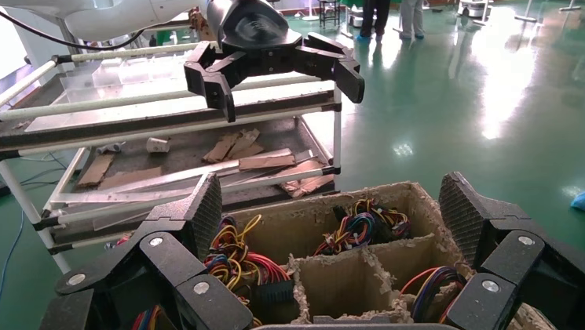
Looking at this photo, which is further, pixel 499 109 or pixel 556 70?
pixel 556 70

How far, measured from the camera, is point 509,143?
2.542 metres

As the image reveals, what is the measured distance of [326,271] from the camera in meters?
0.409

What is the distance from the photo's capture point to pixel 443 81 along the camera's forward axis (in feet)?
12.226

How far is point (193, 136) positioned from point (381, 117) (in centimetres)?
183.0

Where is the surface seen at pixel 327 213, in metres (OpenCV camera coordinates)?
(0.048, 0.067, 0.474)

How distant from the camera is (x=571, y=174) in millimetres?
2189

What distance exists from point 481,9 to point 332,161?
723.8 cm

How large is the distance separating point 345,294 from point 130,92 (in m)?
1.077

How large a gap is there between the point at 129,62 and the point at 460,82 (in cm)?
340.8

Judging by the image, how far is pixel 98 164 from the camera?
1580 mm

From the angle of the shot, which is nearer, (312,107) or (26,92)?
(312,107)

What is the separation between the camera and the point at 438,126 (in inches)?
111.37

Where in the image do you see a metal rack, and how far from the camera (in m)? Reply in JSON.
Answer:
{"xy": [167, 129], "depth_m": 1.104}

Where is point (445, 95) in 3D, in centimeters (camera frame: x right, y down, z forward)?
(156.0, -71.1, 340.6)

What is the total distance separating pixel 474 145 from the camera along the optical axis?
8.380 feet

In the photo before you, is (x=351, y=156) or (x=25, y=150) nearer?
(x=25, y=150)

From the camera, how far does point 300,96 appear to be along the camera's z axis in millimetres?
1169
